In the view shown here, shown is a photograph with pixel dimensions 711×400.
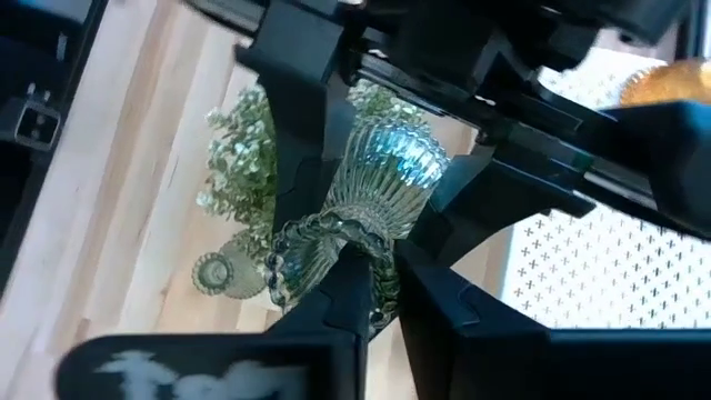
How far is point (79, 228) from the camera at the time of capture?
430mm

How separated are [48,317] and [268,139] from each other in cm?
38.7

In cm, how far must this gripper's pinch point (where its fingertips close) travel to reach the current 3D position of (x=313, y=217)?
2.7

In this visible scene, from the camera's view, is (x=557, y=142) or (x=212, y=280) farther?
(x=212, y=280)

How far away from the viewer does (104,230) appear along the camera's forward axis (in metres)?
0.430

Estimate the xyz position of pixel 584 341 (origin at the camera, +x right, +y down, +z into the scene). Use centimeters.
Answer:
(2.3, 1.4, 3.5)

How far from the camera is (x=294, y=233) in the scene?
0.376ft

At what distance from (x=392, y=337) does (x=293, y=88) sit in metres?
0.367

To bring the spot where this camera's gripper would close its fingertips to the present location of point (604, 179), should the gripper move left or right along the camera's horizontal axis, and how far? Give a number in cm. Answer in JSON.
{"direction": "right", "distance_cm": 6.4}

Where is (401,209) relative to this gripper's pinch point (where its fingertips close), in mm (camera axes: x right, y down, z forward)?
(5, -15, 11)

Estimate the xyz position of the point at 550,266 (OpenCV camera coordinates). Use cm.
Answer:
(20.7, 7.0, 38.4)

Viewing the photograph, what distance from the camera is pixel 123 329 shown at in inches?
16.21

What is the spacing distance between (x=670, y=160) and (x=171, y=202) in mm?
460

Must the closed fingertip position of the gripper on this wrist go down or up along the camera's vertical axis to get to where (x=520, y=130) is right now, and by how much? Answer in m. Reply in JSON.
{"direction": "up", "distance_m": 0.038}

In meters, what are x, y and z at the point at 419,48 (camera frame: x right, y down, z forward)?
(0.015, -0.037, 0.088)

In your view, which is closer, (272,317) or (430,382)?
(430,382)

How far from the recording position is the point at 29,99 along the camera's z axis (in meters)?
0.405

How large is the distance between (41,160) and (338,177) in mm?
494

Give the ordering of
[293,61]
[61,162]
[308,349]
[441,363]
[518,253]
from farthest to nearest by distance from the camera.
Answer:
[61,162] > [518,253] > [293,61] > [441,363] > [308,349]

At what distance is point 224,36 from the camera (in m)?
0.470

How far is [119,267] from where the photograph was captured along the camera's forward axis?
423 millimetres

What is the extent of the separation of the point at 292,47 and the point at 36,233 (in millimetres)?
500

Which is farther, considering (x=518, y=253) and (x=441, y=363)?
(x=518, y=253)

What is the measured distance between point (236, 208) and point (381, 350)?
245 millimetres

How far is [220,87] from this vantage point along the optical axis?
459 millimetres

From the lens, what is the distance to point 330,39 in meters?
0.096

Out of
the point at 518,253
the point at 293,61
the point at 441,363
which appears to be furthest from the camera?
the point at 518,253
